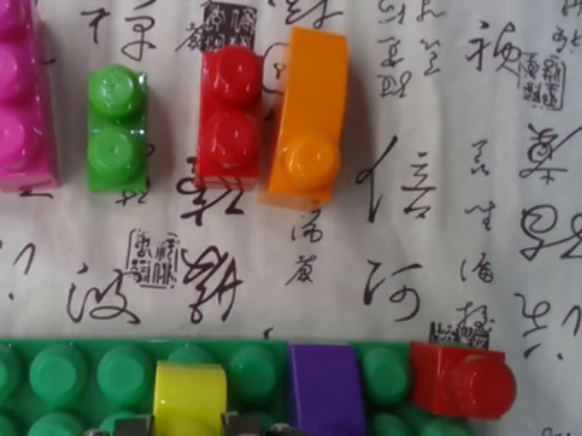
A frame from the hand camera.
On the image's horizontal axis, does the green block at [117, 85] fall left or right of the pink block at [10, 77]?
Right.
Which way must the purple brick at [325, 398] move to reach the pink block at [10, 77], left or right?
Left.
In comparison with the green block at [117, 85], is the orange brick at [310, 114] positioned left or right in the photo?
Right.
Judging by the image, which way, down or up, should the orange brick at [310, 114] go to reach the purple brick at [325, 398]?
Down.
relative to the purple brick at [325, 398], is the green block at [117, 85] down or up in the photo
Up.
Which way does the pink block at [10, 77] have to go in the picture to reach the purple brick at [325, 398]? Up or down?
Down.
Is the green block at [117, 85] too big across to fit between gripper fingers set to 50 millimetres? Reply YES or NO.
NO.
